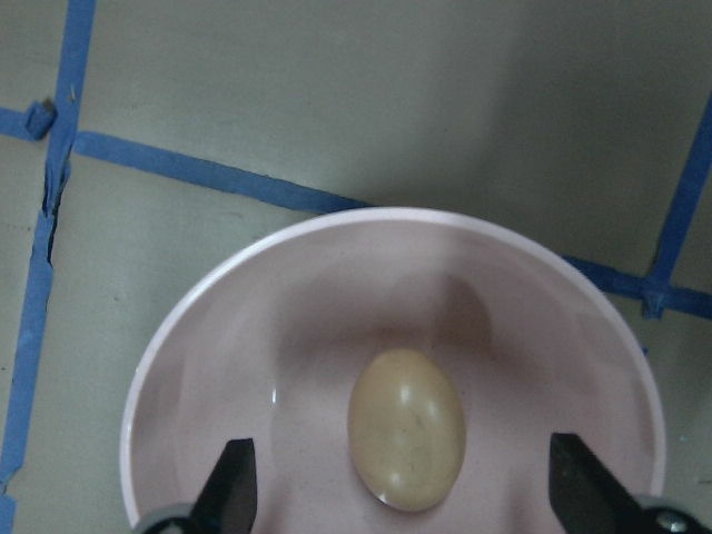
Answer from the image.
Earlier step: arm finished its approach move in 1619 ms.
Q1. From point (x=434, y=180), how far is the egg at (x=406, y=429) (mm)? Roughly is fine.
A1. 92 millimeters

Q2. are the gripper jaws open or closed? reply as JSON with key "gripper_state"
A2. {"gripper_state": "open"}

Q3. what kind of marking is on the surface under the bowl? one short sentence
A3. It has crossing strips of blue tape stuck on it.

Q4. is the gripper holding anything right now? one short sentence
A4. No, the gripper's fingers are open and nothing is held between them.

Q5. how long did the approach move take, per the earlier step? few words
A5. 1619 ms

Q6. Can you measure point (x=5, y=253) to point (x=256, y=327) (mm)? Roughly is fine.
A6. 109 millimeters

